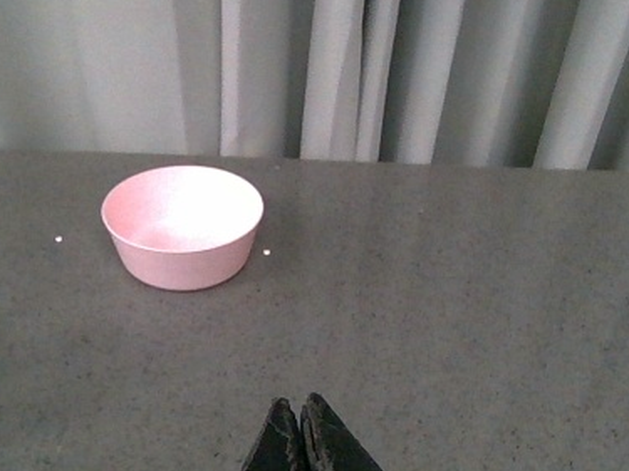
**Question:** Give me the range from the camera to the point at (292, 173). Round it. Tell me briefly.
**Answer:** Roughly 64 centimetres from the viewpoint.

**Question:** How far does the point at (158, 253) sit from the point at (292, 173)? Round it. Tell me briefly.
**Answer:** About 22 centimetres.

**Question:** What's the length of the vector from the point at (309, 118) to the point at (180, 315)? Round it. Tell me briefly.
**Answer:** It comes to 27 centimetres.

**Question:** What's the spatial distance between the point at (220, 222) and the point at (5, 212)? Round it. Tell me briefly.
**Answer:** Approximately 19 centimetres.

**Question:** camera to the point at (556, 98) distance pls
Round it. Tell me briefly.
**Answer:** I'd say 67 centimetres.

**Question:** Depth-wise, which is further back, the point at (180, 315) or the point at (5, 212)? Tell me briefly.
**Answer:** I'd go with the point at (5, 212).

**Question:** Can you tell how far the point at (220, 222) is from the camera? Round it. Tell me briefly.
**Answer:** About 54 centimetres.

